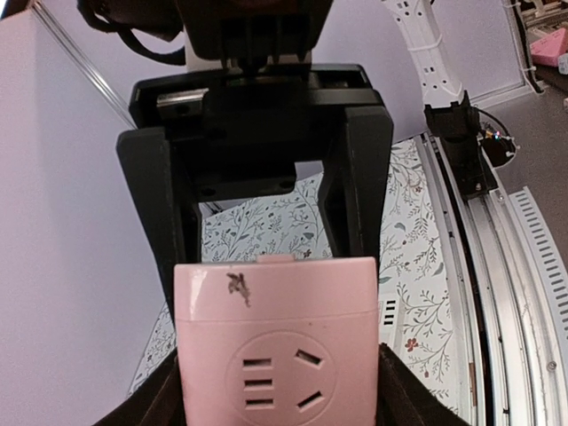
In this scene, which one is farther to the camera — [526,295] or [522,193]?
[522,193]

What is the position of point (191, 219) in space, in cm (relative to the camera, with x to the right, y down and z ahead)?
(-4.0, 0.5, 13.1)

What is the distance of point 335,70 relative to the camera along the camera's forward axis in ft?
0.375

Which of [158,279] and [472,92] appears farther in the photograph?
[158,279]

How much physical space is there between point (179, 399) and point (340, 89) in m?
0.122

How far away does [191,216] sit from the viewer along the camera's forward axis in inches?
5.18

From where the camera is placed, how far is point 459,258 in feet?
1.293

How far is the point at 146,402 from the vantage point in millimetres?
60

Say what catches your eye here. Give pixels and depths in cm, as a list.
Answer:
- cube (275,346): 7.5 cm

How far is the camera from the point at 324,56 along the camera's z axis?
2.082ft

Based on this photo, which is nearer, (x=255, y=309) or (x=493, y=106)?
(x=255, y=309)

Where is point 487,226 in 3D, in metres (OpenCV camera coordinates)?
(0.318, 0.028, 0.392)

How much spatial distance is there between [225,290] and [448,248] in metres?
0.435

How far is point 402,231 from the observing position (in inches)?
19.48

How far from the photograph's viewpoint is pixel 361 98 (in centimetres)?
10.7

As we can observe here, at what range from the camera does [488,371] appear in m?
0.276

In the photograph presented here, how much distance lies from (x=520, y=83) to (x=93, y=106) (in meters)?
1.152

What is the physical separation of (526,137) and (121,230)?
966 millimetres
